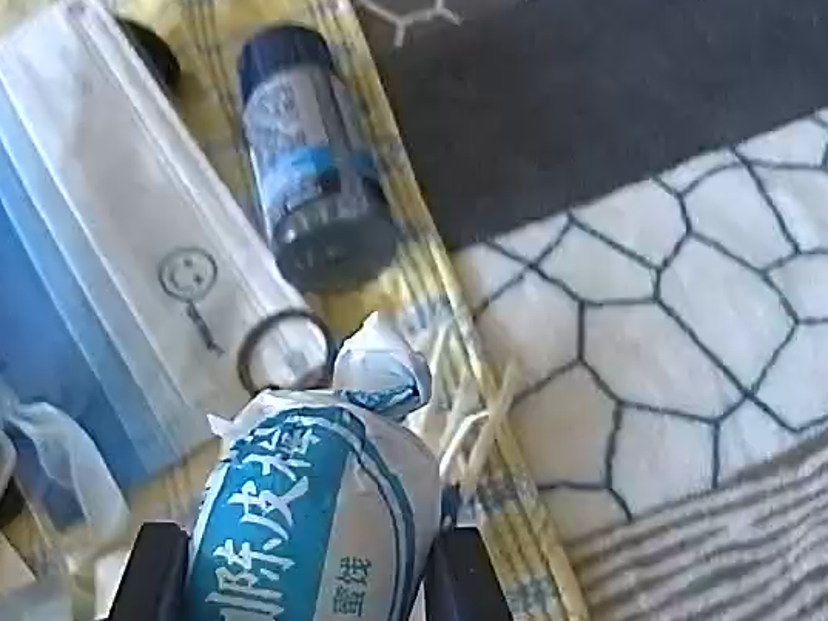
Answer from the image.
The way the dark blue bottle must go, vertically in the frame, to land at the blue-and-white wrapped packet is down.
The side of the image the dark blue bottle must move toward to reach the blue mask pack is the left.
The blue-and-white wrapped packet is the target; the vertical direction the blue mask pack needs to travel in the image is down.
